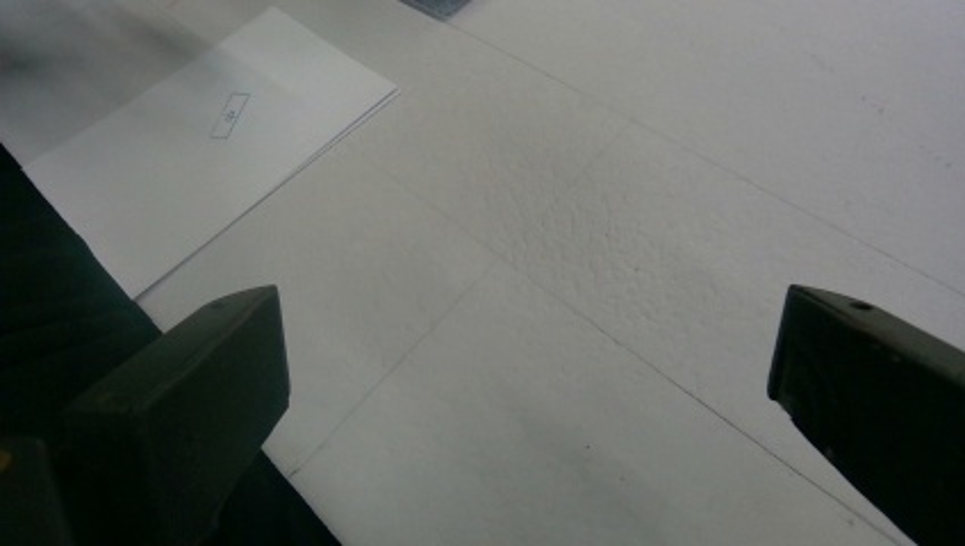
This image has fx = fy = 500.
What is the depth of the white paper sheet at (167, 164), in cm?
23.6
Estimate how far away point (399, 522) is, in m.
0.154
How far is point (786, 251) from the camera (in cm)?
18.8
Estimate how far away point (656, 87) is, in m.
0.232
